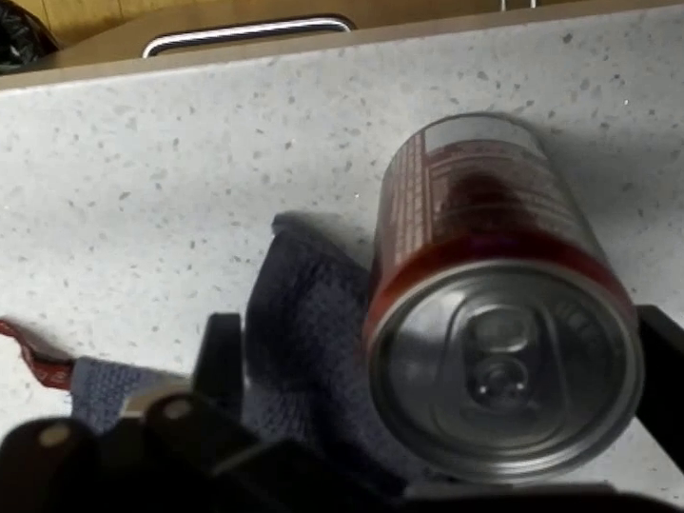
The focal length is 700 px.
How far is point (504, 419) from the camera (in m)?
0.138
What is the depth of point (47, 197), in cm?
24.2
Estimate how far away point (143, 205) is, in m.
0.241
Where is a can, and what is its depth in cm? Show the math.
Location: (501, 326)
Edge pixels: (365, 320), (616, 277)
Apparent size = √((616 − 365)² + (320 − 277)²) = 255 px
Actual size ≈ 4.7 cm
Depth = focal length × actual size / apparent size = 700 × 4.7 / 255 = 12.9 cm
